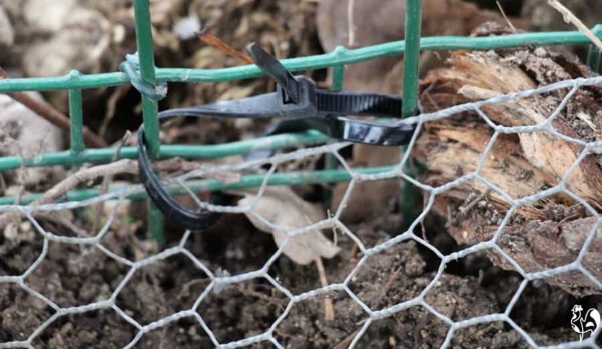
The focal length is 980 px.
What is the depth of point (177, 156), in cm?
19.6
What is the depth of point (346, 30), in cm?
21.6
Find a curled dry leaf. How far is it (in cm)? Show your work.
Position in the image: (289, 220)
Edge pixels: (233, 191), (331, 257)
Apparent span = sqrt((331 - 233)^2 + (257 - 191)^2) = 118 px
Physical span: about 2.4 cm
Depth = focal length * physical span / apparent span = 980 * 2.4 / 118 = 19.9 cm
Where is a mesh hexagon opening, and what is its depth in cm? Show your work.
Position in the image: (87, 330)
Edge pixels: (33, 341), (134, 326)
Apparent span = sqrt((134 - 33)^2 + (341 - 326)^2) = 102 px
Physical span: about 2.0 cm
Depth = focal length * physical span / apparent span = 980 * 2.0 / 102 = 19.2 cm
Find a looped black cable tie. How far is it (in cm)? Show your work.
Position in the image: (295, 119)
Edge pixels: (138, 169), (399, 97)
Apparent span = sqrt((399 - 138)^2 + (169 - 97)^2) = 271 px
Physical span: about 5.2 cm
Depth = focal length * physical span / apparent span = 980 * 5.2 / 271 = 18.8 cm
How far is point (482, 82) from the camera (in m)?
0.190
